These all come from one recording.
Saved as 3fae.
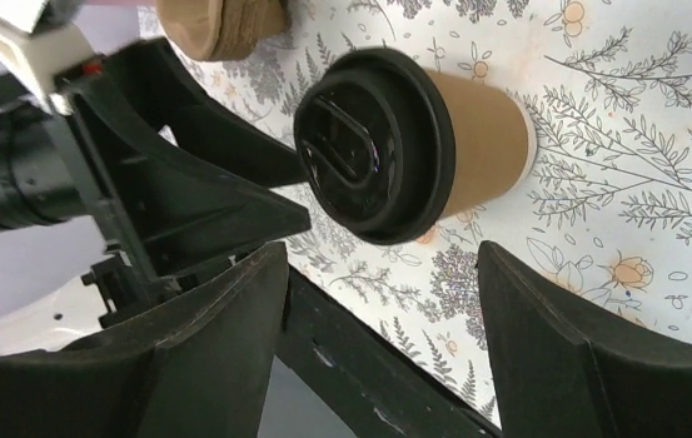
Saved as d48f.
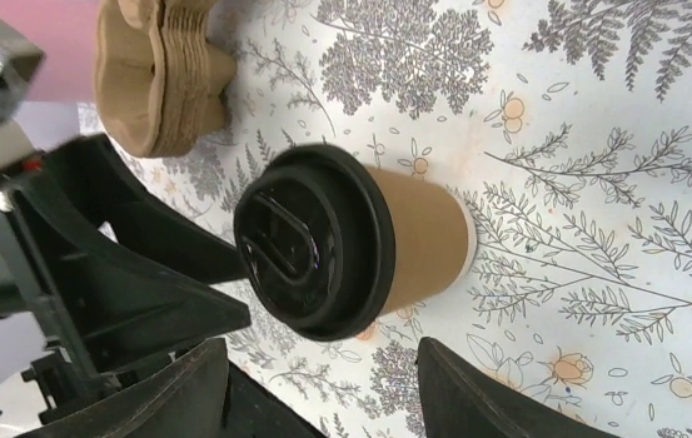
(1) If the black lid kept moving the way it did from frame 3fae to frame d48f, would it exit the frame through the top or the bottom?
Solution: The bottom
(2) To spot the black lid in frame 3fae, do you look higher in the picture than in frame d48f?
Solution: Yes
